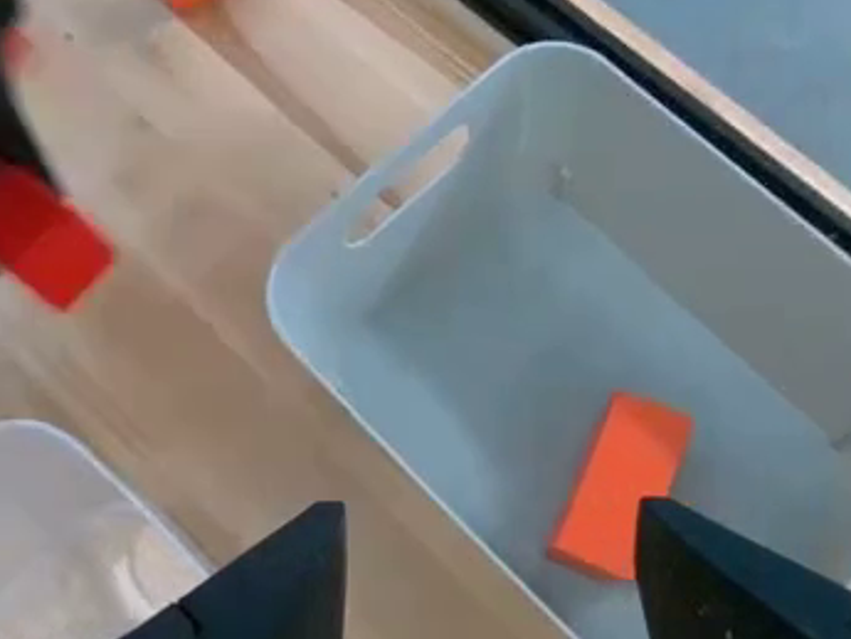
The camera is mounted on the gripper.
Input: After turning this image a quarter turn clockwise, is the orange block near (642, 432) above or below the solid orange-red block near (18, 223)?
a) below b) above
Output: a)
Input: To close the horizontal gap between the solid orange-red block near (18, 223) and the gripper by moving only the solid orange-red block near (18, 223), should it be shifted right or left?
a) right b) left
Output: a)
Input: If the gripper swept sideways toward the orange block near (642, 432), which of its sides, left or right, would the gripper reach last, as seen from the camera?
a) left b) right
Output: b)
